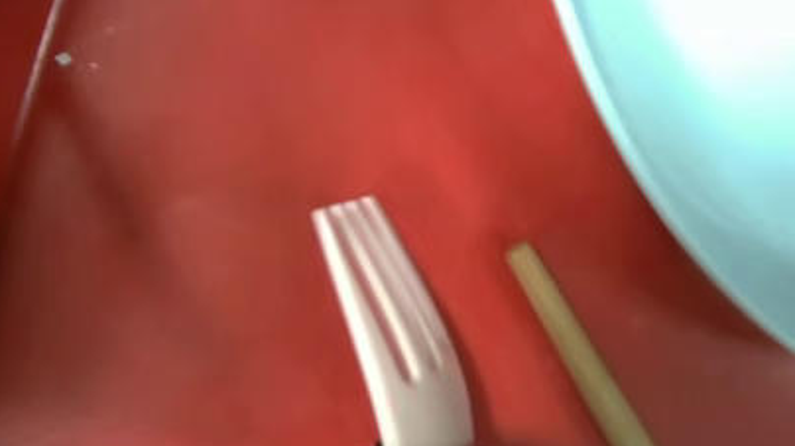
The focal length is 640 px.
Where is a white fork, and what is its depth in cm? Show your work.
Position in the image: (414, 376)
Endpoints: (374, 409), (464, 390)
Apparent span = sqrt((464 - 374)^2 + (409 - 390)^2) = 92 px
Actual span ≈ 1.4 cm
Depth = focal length * actual span / apparent span = 640 * 1.4 / 92 = 9.7 cm
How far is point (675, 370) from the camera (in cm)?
10.5
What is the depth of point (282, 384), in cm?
9.9
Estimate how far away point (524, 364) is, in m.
0.102
